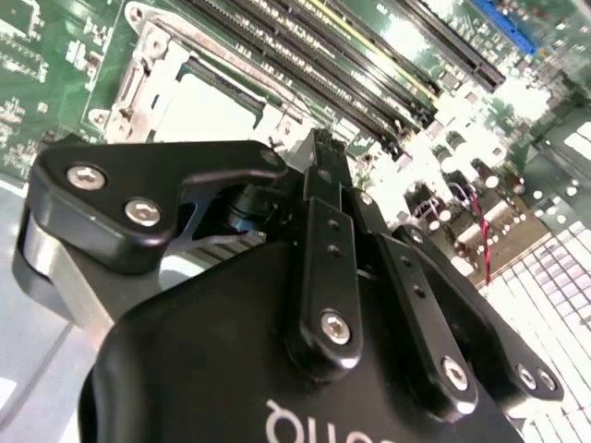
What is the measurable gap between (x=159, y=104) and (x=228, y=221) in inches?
3.68

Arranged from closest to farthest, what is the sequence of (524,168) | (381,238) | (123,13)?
(381,238) < (123,13) < (524,168)

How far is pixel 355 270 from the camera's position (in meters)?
0.088

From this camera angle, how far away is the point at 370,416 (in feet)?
0.211

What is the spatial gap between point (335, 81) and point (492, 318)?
0.121 m

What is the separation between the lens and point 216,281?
0.074 m

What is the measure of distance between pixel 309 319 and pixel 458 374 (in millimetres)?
34

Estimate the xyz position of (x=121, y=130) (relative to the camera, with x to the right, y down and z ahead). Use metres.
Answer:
(-0.088, -0.046, 0.186)

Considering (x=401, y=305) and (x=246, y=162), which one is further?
(x=246, y=162)

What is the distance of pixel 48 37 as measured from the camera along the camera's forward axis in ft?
0.543

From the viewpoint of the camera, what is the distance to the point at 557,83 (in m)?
0.171

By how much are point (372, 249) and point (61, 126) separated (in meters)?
0.178

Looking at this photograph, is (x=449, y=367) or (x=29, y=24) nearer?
(x=449, y=367)

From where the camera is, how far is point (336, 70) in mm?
168

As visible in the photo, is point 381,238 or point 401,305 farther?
point 381,238

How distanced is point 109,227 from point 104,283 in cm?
1.1

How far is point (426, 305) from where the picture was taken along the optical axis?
0.289 feet

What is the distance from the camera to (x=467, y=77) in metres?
0.169

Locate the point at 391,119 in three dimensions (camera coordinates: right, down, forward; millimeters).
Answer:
(48, -49, 179)

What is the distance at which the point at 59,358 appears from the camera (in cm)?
16.3

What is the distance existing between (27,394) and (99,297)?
0.398ft

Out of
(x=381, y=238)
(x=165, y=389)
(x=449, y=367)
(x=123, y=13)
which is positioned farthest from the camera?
(x=123, y=13)

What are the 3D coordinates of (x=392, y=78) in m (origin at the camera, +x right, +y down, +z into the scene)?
(0.046, -0.066, 0.169)
